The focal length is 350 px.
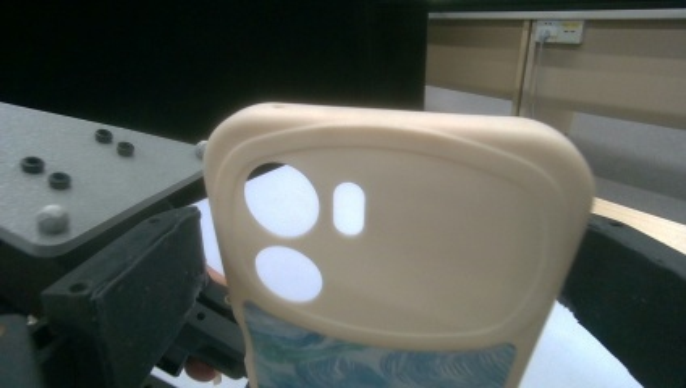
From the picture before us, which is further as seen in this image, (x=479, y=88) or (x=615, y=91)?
(x=479, y=88)

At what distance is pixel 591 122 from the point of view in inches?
68.14

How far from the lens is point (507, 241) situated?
59mm

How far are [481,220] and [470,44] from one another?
1.856m

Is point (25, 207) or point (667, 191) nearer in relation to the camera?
point (25, 207)

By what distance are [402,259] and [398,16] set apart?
143.2 cm

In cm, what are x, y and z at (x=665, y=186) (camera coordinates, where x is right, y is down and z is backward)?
(136.8, -3.1, -147.9)

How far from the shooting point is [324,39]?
1354 mm

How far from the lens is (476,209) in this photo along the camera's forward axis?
0.057 meters

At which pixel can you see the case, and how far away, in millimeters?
(405, 243), 63 millimeters

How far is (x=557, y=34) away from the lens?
53.57 inches

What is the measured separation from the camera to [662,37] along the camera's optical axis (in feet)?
3.772

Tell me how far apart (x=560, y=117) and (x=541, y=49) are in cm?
30.8

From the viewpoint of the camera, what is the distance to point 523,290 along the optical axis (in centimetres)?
6.2

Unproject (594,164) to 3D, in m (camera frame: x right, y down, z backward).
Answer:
(1.218, -0.145, -1.688)

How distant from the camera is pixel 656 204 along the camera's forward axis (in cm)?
138.7

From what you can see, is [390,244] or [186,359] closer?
[390,244]

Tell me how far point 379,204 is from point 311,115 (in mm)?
21
